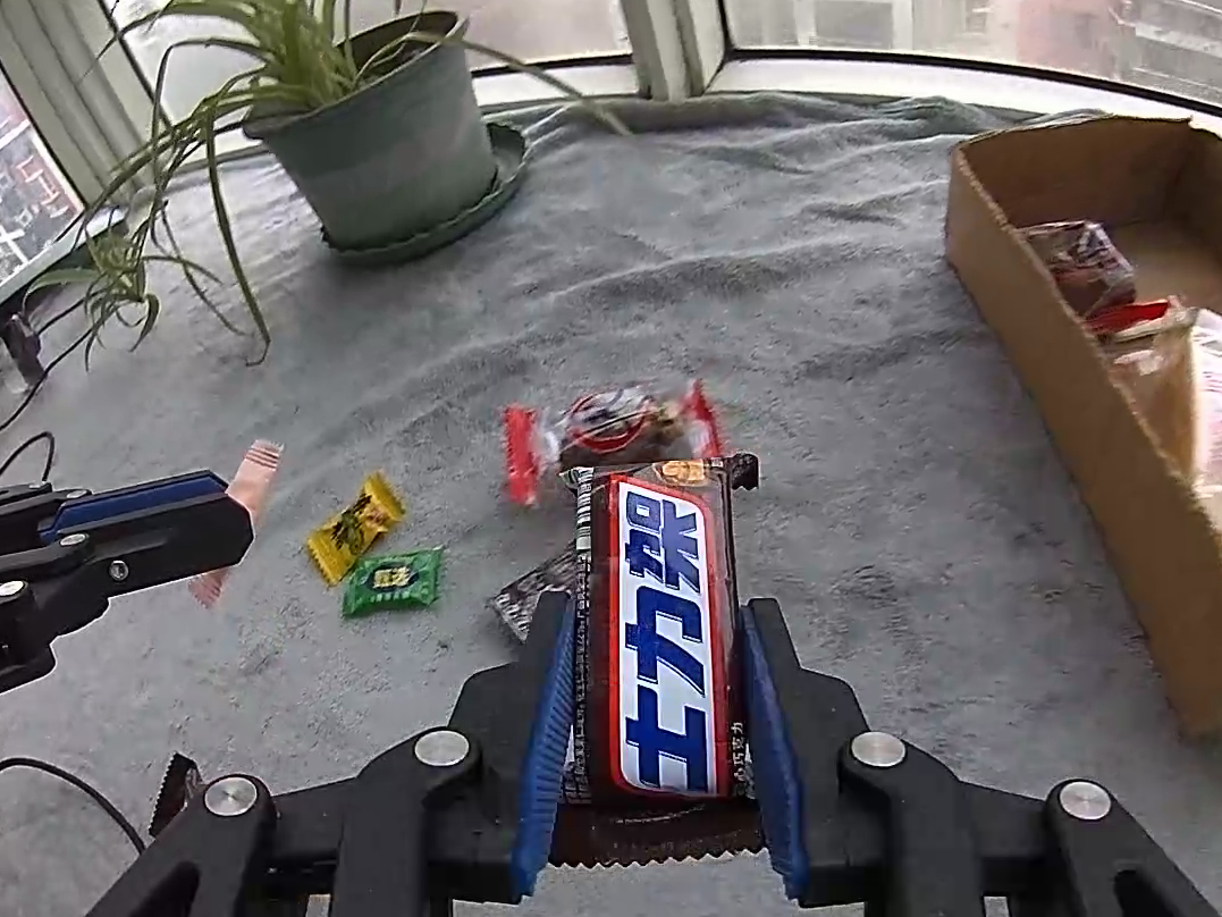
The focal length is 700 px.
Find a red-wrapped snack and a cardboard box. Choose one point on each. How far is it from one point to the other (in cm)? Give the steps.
Red-wrapped snack: pixel (617, 426), depth ≈ 24.6 cm
Cardboard box: pixel (1203, 226), depth ≈ 27.2 cm
Gap in the image plane ≈ 32.2 cm
Depth gap = 27.2 - 24.6 = 2.6 cm
Total distance = √(gap in the image plane² + depth gap²) = √(32.2² + 2.6²) = 32.3 cm
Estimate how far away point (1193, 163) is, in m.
0.263
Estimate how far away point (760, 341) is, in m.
0.299
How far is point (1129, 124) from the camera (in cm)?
25.7
